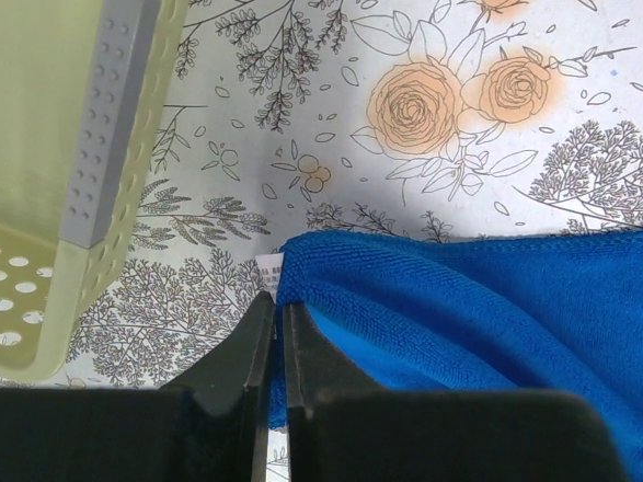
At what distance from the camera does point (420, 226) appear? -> About 22.2 cm.
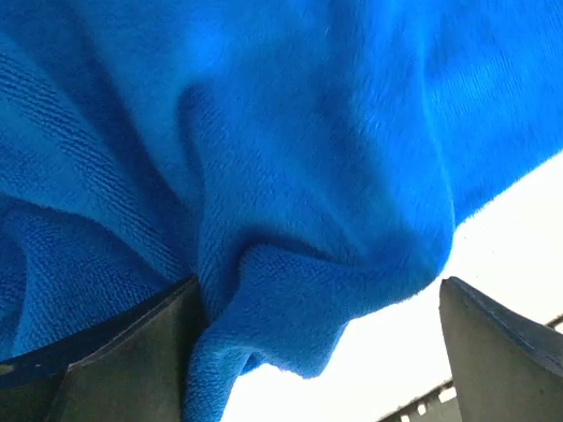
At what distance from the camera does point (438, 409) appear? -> About 23.1 cm.
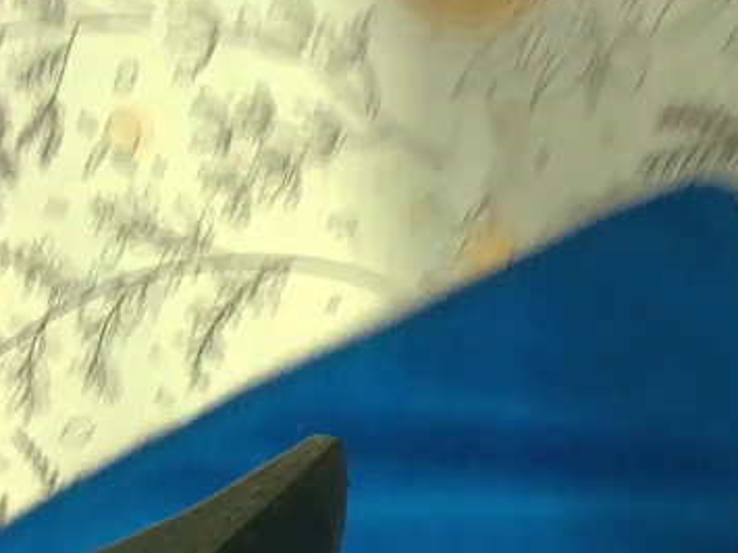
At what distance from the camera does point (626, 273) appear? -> About 19.0 cm.
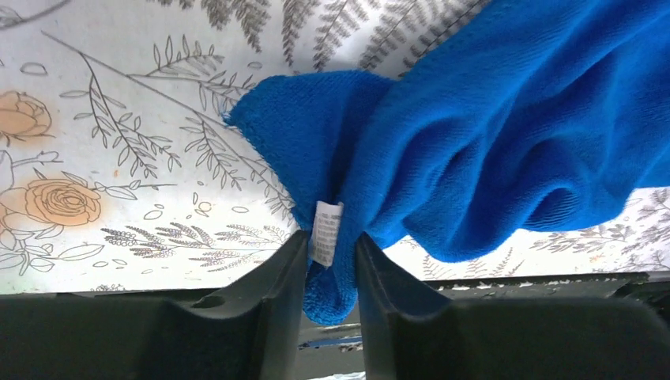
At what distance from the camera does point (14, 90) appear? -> About 11.4 cm.
